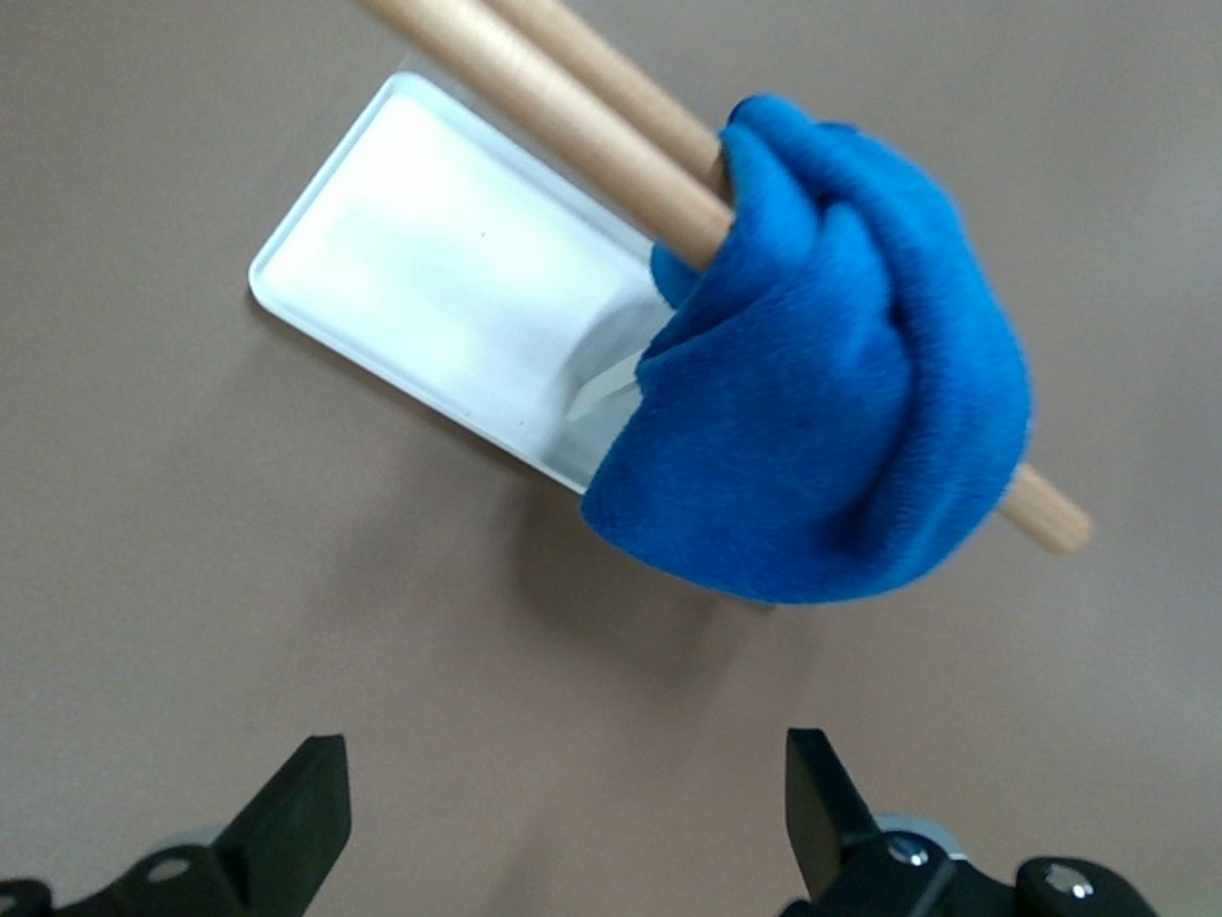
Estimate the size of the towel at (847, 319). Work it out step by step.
True size ≈ 13.2 cm
Endpoints: (767, 600), (895, 152)
Size in the image = √((895 - 767)² + (600 - 152)²) = 466 px
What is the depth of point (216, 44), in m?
0.256
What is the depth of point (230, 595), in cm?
23.4
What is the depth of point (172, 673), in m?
0.225
